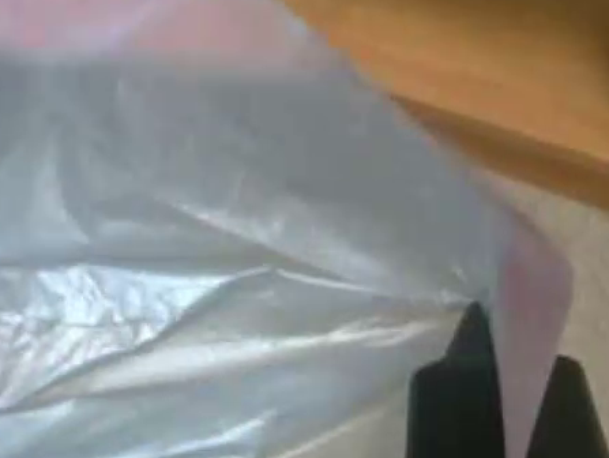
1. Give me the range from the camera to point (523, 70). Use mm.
Close to 495 millimetres.
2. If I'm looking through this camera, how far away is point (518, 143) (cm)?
The depth is 48.5 centimetres.
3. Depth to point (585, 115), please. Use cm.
Maybe 45.8 centimetres.
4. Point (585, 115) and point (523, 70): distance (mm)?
Just about 59 millimetres.
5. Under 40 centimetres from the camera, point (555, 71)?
No.
